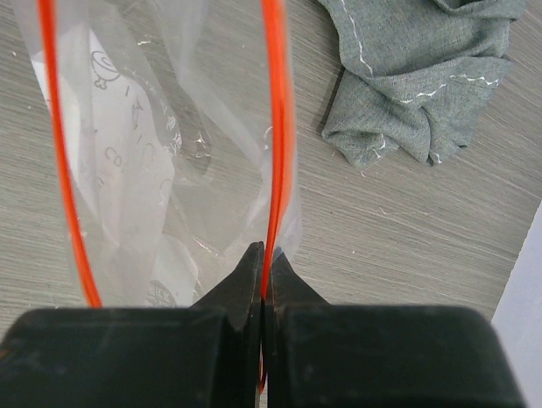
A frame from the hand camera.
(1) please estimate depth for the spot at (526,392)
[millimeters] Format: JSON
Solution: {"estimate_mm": 442}
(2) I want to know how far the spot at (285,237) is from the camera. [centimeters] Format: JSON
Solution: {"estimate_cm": 33.0}
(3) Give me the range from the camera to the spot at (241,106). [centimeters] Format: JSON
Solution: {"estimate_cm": 29.3}
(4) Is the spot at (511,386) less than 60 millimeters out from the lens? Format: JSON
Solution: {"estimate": true}
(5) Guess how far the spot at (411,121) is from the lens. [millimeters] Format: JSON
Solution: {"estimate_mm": 318}
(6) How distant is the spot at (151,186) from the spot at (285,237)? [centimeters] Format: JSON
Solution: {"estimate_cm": 13.1}
